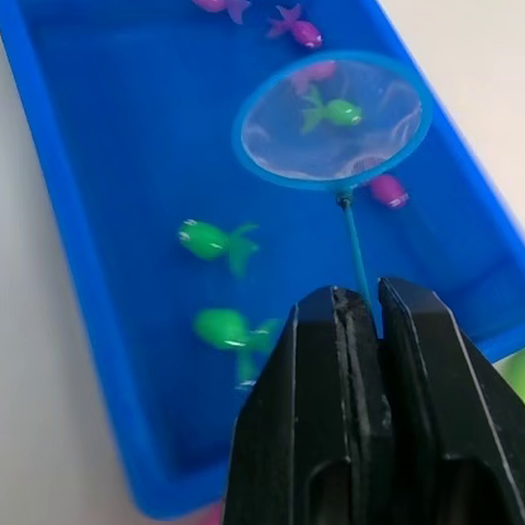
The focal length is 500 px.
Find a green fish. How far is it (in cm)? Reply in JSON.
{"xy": [206, 241], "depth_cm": 22.6}
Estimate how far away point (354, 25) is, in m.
0.280
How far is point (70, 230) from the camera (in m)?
0.174
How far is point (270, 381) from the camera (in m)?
0.067
